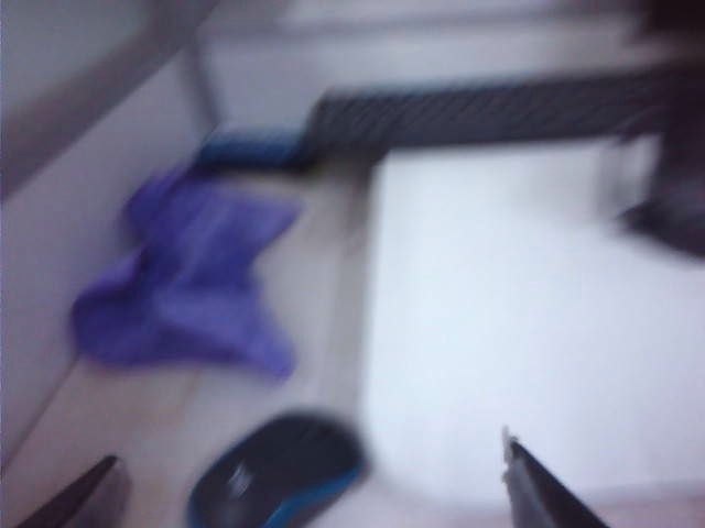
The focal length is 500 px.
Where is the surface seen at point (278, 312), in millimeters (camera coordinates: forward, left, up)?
(389, 65, -37)

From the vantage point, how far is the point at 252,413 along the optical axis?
1.045ft

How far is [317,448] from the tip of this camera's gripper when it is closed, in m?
0.180

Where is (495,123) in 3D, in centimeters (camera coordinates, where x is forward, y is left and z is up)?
(45.5, -12.1, 12.9)

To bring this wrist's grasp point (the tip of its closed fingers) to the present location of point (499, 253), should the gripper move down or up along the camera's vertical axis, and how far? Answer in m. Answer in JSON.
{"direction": "up", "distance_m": 0.046}

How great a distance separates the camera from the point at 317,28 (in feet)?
1.790

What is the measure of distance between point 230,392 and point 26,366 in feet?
0.419

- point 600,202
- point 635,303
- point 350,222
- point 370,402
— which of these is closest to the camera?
point 370,402

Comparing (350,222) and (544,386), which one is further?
(350,222)

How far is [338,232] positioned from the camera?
0.471 meters

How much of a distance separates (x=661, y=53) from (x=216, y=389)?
556mm

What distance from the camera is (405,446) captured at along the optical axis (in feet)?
0.762

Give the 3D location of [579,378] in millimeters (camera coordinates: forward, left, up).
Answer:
(257, -111, -58)

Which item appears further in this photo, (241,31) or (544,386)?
(241,31)

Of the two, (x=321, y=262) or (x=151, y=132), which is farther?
(x=151, y=132)

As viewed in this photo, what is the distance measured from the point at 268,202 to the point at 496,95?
9.97 inches

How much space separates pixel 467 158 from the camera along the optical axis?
1.486 feet

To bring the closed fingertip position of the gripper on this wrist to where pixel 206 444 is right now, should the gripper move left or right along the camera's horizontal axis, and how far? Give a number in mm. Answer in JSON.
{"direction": "left", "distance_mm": 84}

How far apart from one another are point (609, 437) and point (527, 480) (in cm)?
17.5

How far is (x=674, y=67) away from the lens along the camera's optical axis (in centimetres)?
51.2

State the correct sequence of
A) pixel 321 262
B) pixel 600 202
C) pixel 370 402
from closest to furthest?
pixel 370 402 → pixel 600 202 → pixel 321 262

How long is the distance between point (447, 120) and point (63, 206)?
32.8cm

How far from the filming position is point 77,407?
13.01 inches

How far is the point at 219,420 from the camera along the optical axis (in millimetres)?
316

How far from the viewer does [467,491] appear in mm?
214

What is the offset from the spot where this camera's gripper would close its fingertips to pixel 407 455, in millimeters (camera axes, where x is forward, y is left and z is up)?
(133, -30, -49)

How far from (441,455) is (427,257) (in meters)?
0.149
